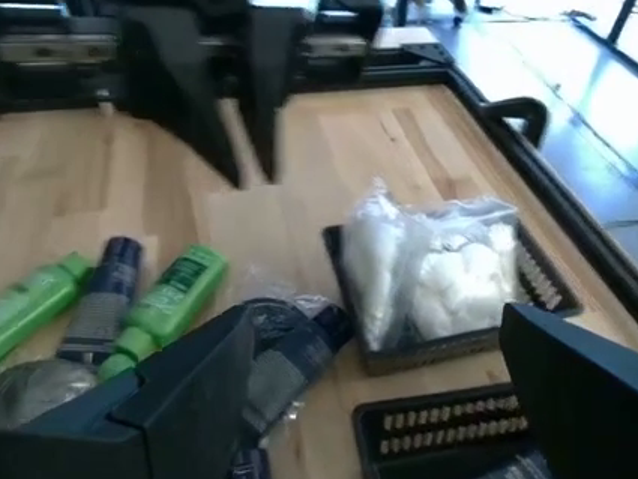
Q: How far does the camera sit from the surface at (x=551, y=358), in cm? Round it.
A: 8 centimetres or so.
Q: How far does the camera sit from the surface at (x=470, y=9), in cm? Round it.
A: The camera is 301 centimetres from the surface at (x=470, y=9).
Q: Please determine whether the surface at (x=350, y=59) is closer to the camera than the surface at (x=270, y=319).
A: yes
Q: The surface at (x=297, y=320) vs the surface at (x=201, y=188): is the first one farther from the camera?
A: no
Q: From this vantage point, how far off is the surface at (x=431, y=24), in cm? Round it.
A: The camera is 288 centimetres from the surface at (x=431, y=24).
